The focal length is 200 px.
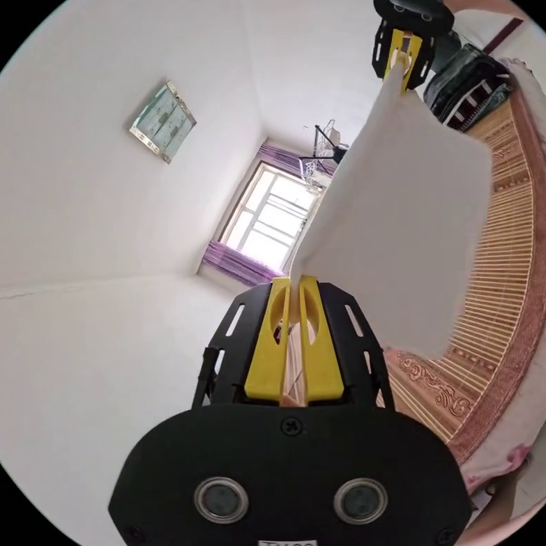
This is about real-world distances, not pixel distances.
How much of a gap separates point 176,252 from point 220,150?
8.141 feet

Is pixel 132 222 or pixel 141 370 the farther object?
pixel 132 222

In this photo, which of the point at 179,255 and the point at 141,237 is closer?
the point at 141,237

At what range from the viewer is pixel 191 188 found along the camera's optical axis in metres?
3.656

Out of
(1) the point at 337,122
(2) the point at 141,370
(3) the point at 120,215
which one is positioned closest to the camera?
(2) the point at 141,370

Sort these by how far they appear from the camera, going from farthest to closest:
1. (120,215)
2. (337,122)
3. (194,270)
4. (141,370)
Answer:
(194,270) > (337,122) > (120,215) > (141,370)

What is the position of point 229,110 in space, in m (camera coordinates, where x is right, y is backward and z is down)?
(-0.952, -3.159, -3.278)

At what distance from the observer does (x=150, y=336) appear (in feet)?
7.522

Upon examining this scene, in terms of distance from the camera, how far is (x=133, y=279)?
326.2cm

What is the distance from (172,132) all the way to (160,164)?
53.7cm

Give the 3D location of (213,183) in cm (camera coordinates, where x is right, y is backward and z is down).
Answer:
(-143.0, -429.3, -209.8)

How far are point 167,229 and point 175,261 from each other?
1.057 m

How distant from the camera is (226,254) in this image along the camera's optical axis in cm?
561.2

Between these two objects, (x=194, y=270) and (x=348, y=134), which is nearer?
(x=348, y=134)

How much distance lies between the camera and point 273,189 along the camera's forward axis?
5.756 m

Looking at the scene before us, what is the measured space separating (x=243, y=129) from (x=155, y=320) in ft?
14.782

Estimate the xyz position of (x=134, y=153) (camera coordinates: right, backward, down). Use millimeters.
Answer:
(-1898, -2006, -1602)

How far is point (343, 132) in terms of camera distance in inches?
151.70

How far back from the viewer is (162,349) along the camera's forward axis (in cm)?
221.5

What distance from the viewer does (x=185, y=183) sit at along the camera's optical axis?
339.0 centimetres

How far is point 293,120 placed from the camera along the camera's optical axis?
4114 millimetres

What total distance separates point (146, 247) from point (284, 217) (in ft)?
12.808

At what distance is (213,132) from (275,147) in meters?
2.582
